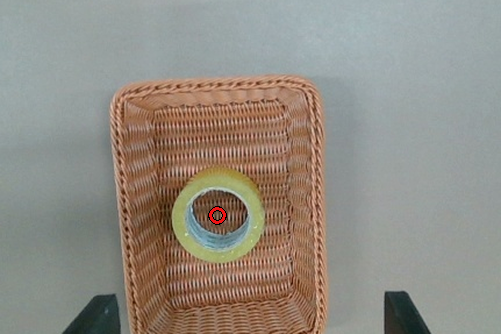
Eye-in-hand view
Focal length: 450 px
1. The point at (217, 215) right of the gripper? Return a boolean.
false
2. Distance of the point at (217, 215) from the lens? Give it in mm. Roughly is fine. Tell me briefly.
The depth of the point at (217, 215) is 589 millimeters.
